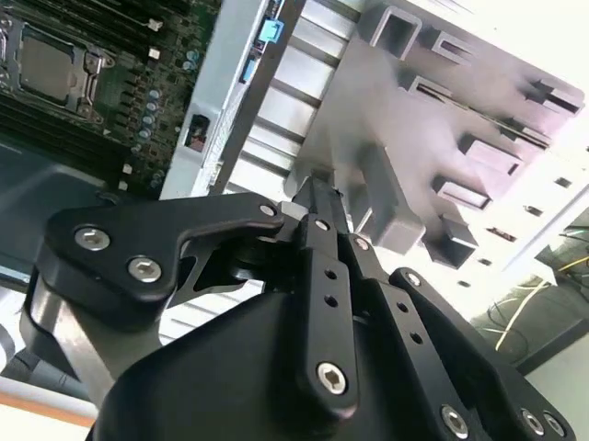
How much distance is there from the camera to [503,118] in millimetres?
336

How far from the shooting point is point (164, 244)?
83 millimetres

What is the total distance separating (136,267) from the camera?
0.073 meters

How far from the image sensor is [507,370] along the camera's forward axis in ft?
0.310

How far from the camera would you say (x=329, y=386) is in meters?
0.064

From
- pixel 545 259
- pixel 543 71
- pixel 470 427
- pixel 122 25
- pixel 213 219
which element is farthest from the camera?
pixel 545 259

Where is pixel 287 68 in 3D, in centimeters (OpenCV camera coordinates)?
(-0.5, -13.5, 32.8)

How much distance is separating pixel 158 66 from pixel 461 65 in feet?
0.863

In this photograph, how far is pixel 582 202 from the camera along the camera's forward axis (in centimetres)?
38.6

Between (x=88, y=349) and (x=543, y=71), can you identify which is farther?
(x=543, y=71)

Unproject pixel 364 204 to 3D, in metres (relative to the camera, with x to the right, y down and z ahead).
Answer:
(0.071, -0.013, 0.363)

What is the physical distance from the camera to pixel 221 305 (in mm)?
486

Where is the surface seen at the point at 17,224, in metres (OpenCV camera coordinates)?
(-0.223, 0.006, 0.291)

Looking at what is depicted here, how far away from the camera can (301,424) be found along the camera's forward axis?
0.202 ft

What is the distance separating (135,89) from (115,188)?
0.354 feet

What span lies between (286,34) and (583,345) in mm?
1915

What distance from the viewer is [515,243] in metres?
0.420

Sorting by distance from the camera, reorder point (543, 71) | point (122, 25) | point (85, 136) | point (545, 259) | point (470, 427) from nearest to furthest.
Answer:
point (470, 427) → point (122, 25) → point (543, 71) → point (85, 136) → point (545, 259)

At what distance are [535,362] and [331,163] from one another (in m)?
1.890

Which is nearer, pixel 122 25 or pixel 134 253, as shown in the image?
pixel 134 253

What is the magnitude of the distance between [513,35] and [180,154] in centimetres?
29.8

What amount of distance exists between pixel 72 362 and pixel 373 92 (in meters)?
0.317

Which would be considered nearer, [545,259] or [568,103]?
[568,103]
